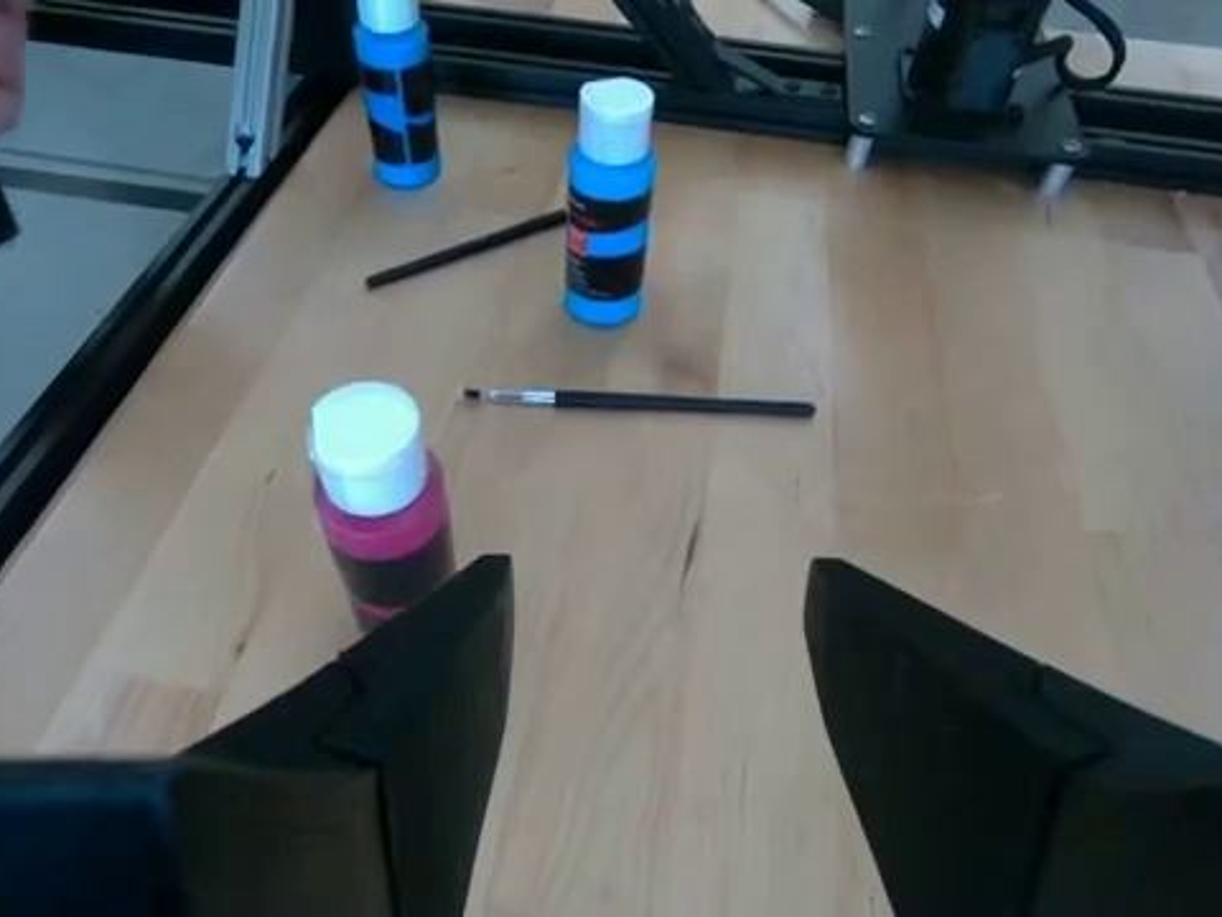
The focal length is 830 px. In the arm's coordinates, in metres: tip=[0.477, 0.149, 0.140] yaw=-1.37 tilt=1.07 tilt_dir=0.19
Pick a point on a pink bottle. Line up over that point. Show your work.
Pink bottle: pixel (380, 520)
Going straight down, the gripper lands at: (619, 886)
Gap right in the picture ~ -0.062 m
Gap up in the picture ~ 0.064 m
Picture right, in the arm's axes = (cos(yaw), sin(yaw)) = (cos(-1.37), sin(-1.37)) = (0.199, -0.980)
Picture up, in the arm's axes = (-sin(yaw), cos(yaw)) = (0.980, 0.199)
Move = gap right * picture right + gap up * picture up = -0.062 * (0.199, -0.980) + 0.064 * (0.980, 0.199) = (0.050, 0.073) m
New position = tip + move = (0.477, 0.149) + (0.050, 0.073) = (0.527, 0.222) m
Length of the move = sqrt(0.050**2 + 0.073**2) = 0.088 m
Already lined up (within 0.02 m)? 0.088 >= 0.02, so no
